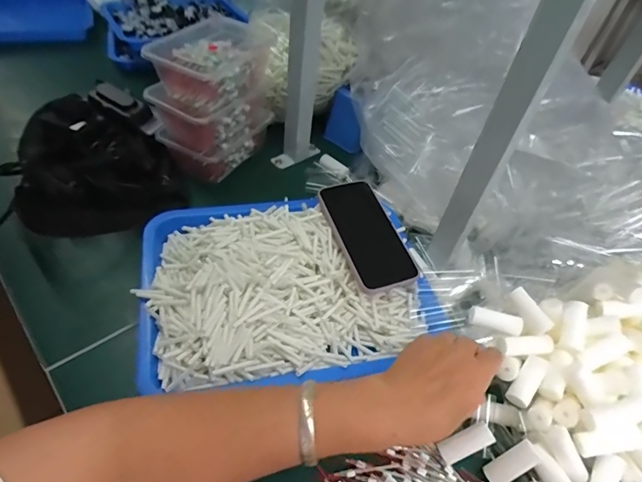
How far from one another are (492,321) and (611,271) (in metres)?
0.173

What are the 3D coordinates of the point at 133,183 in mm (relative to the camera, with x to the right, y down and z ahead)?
(-241, -73, 520)

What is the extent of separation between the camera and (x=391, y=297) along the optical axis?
481 mm

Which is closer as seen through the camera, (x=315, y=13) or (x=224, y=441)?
(x=224, y=441)

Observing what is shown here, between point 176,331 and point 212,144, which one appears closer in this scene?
point 176,331

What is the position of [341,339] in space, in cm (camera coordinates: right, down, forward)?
(2.2, 10.8, 44.2)

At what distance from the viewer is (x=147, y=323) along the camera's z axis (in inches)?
16.16

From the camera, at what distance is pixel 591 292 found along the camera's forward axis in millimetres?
435

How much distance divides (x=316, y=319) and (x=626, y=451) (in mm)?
304

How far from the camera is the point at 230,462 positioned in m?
0.288

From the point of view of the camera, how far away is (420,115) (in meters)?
0.550

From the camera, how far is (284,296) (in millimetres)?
449

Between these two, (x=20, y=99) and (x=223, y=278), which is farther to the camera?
(x=20, y=99)

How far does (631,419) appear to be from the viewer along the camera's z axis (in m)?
0.384

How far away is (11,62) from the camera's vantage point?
704 millimetres

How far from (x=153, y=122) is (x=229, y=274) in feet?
1.011

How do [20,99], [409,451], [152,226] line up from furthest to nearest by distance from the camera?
[20,99] → [152,226] → [409,451]

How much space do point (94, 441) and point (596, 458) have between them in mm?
414

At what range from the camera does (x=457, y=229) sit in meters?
0.474

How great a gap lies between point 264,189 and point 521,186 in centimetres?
37.3

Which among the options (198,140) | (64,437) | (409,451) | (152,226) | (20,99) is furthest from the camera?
(20,99)

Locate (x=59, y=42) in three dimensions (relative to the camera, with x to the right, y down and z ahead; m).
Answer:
(-0.466, -0.351, 0.727)

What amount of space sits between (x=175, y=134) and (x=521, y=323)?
496 mm
